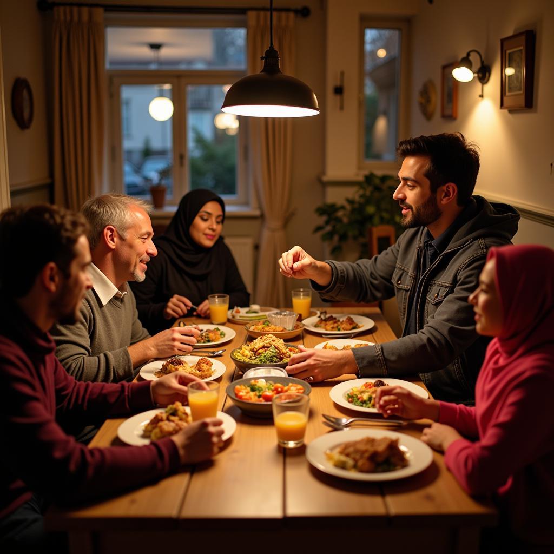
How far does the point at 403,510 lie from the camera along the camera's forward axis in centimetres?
125

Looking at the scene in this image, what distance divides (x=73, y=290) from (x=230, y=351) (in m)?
0.94

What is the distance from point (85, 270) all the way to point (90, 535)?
0.58 meters

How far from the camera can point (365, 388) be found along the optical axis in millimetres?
1844

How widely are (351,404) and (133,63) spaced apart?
15.2 ft

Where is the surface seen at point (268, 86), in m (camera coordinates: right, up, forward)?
(-0.03, 0.64, 2.10)

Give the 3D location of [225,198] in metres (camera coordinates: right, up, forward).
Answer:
(-0.45, 0.70, 5.53)

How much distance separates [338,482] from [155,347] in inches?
39.5

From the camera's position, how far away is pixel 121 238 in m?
2.30

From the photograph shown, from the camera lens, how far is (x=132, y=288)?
130 inches

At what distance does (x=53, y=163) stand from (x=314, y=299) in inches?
96.6

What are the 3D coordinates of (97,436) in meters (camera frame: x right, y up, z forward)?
(-0.46, -0.41, 1.60)

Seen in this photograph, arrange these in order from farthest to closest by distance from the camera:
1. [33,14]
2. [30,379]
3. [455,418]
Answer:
[33,14] → [455,418] → [30,379]

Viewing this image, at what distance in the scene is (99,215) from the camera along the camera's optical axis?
2.29 m

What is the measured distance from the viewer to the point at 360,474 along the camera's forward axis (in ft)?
4.39

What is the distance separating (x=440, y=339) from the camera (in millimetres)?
1999

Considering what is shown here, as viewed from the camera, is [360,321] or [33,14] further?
[33,14]

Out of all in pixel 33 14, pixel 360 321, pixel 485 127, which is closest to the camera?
pixel 360 321

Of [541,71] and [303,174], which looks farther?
[303,174]

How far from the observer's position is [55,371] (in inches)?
66.7

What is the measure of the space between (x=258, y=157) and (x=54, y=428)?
4039 mm

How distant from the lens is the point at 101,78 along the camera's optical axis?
16.1 ft

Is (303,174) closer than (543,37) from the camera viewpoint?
No
